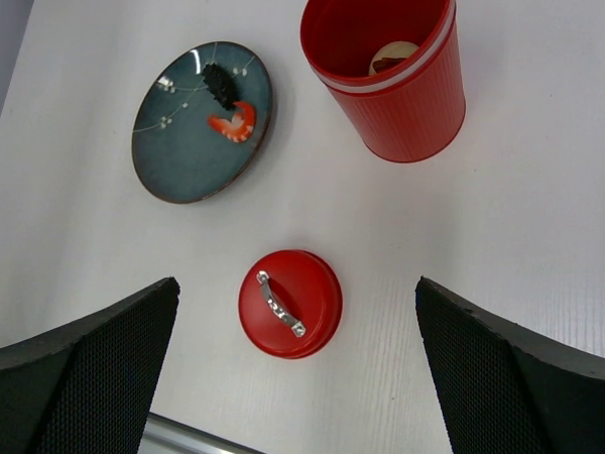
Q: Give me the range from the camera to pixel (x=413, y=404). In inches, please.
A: approx. 13.4 inches
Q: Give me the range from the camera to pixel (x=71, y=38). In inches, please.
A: approx. 26.9 inches
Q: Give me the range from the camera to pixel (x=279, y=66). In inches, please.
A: approx. 18.9 inches
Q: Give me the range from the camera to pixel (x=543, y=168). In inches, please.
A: approx. 13.2 inches
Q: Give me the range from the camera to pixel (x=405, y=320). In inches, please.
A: approx. 14.0 inches
